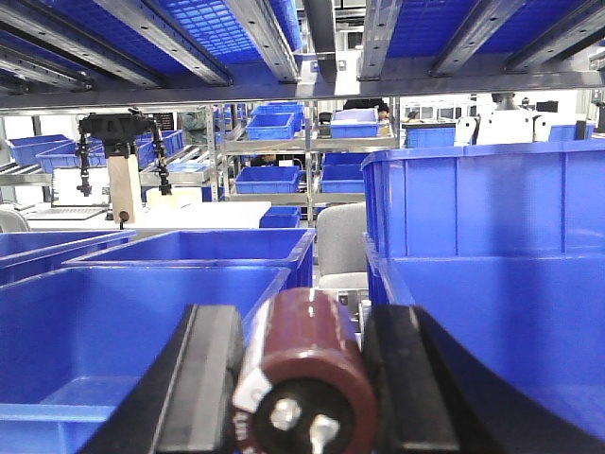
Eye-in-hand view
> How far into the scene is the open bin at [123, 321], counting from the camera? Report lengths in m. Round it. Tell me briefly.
Looking through the camera, the open bin at [123, 321] is about 0.64 m away.
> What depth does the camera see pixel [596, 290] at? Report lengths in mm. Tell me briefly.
Pixel [596, 290] lies at roughly 551 mm from the camera.
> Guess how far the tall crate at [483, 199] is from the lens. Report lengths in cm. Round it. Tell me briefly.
From where the picture was taken, the tall crate at [483, 199] is about 58 cm away.
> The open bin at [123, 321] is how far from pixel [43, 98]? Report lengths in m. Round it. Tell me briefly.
The straight-line distance between pixel [43, 98] and the open bin at [123, 321] is 0.64 m.
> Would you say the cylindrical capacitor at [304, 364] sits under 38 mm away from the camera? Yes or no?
No
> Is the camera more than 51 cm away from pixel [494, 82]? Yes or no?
Yes
